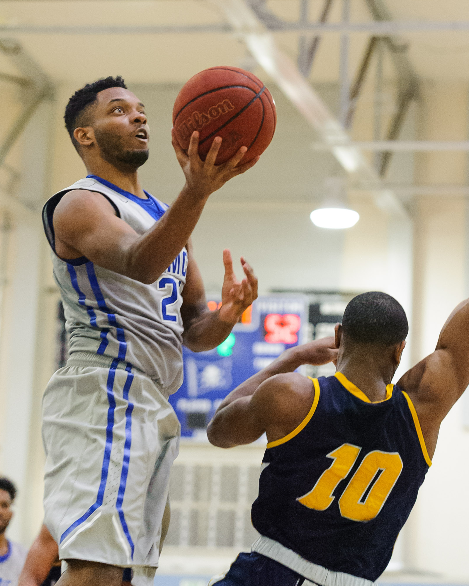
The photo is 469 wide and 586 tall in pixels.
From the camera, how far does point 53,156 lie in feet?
45.9

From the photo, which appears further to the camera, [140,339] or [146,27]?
[146,27]

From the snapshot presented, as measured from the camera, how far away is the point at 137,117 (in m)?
3.35

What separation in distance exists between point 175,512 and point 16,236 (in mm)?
4254

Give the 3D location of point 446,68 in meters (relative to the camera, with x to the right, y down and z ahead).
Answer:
(2.72, -2.88, 12.94)

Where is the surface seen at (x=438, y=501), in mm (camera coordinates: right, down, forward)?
(2486, 2541, 12459)

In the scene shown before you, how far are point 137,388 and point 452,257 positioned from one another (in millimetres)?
10374

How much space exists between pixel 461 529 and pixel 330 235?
4002 millimetres

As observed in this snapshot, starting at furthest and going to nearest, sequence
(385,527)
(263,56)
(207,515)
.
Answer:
(207,515), (263,56), (385,527)

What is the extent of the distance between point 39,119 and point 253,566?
11.9 metres

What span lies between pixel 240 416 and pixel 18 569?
4996 millimetres

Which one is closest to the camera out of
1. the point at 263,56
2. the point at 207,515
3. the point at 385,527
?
the point at 385,527

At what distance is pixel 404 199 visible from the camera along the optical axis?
1342 centimetres

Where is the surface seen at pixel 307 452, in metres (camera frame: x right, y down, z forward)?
(0.20, 0.44, 2.83)

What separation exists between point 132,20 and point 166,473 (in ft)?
32.5

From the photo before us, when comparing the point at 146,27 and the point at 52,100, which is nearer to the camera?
the point at 146,27

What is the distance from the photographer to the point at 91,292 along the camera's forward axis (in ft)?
10.4

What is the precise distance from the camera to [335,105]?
13703 millimetres

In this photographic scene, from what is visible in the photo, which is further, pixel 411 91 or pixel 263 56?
pixel 411 91

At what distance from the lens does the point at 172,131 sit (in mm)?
3023

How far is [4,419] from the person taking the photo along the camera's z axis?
1346cm

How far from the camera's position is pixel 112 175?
3.36 m

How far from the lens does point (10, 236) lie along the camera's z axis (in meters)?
13.8
